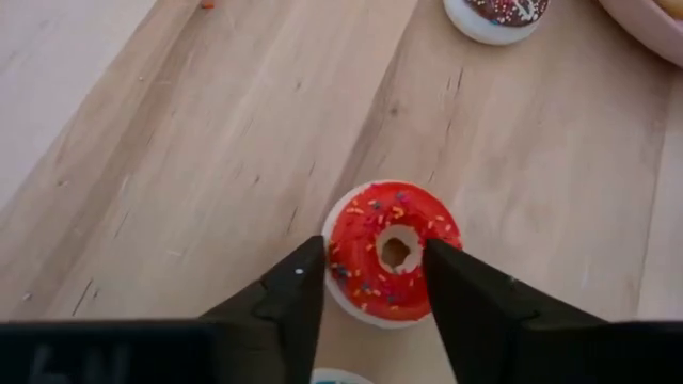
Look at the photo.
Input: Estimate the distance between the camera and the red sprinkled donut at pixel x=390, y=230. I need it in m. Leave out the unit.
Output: 0.109
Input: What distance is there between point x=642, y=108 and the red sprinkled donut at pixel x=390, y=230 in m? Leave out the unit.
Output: 0.162
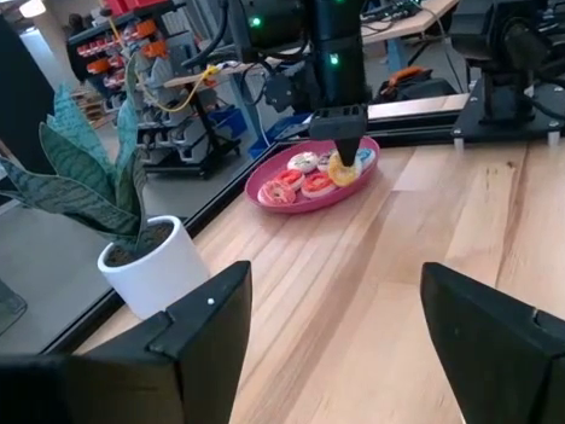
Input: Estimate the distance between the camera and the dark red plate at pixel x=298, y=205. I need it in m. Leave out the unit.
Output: 0.491
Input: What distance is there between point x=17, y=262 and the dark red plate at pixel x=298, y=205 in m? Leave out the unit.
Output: 3.425
